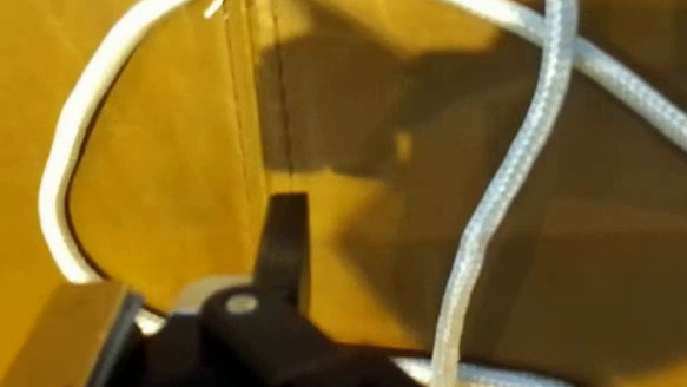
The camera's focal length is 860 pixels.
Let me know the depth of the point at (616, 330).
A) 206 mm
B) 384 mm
A
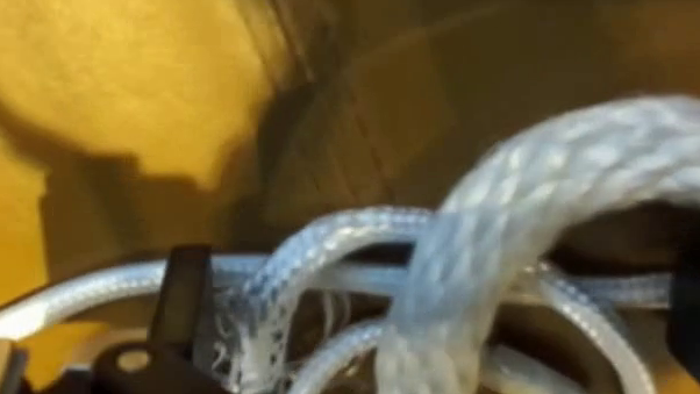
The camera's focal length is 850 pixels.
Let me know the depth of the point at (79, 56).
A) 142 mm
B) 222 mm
A
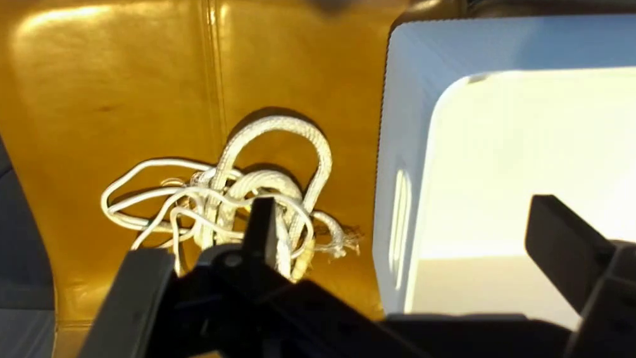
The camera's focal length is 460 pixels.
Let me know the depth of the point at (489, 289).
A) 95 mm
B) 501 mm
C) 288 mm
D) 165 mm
B
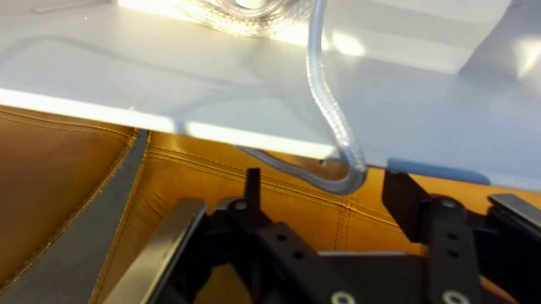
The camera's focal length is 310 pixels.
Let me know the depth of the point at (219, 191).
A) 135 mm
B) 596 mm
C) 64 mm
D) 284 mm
D
